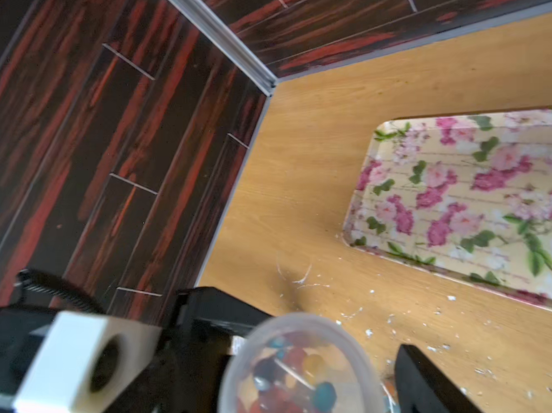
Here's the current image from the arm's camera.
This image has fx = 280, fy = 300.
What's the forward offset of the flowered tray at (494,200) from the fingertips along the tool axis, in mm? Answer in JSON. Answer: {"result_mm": 249}
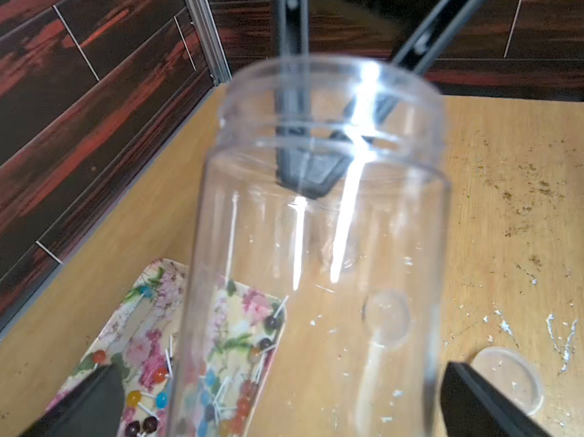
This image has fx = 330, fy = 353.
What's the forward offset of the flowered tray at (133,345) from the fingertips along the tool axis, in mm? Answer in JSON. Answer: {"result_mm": 212}
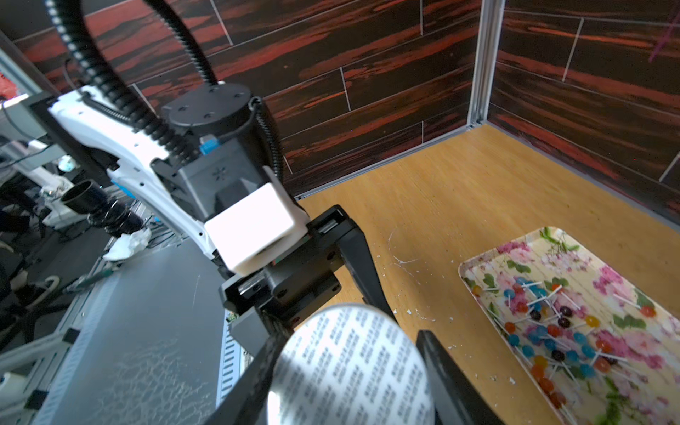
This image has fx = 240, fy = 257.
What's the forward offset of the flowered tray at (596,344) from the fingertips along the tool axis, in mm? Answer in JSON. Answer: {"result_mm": 159}
